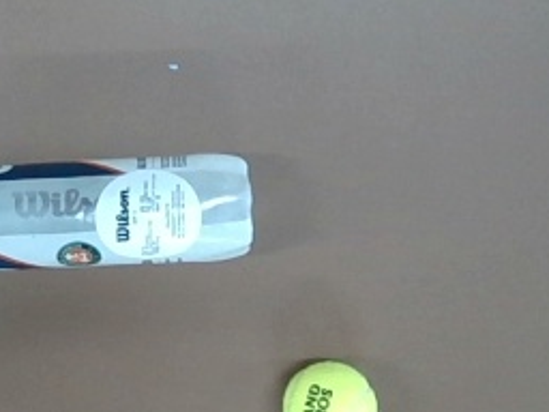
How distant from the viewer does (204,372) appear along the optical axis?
0.64 metres

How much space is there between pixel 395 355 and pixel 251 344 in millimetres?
111

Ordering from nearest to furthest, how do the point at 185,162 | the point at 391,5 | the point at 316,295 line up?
the point at 185,162, the point at 391,5, the point at 316,295

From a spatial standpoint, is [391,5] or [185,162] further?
[391,5]

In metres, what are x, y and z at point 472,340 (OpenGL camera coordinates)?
(0.150, -0.103, -0.658)

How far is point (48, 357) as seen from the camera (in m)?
0.62

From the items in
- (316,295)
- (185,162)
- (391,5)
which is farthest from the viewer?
(316,295)

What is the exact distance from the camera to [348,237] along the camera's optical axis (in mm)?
630

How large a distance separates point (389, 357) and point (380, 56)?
22.8cm

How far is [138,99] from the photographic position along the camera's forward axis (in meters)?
0.59

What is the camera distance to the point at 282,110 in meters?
0.61

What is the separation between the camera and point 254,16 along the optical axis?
59.0 centimetres

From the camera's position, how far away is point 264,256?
62.7 cm

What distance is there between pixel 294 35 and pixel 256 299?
19.7 centimetres

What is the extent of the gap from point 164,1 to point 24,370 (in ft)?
0.98

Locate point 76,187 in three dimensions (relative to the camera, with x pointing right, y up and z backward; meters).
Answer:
(-0.131, 0.012, -0.538)

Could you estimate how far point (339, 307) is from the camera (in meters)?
0.64

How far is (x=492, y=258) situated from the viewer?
64.6 centimetres

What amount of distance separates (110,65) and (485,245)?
30.9 centimetres

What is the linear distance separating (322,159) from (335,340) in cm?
14.0

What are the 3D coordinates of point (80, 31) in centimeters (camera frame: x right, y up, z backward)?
(-13.8, 12.4, -57.9)

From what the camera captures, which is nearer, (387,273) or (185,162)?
(185,162)
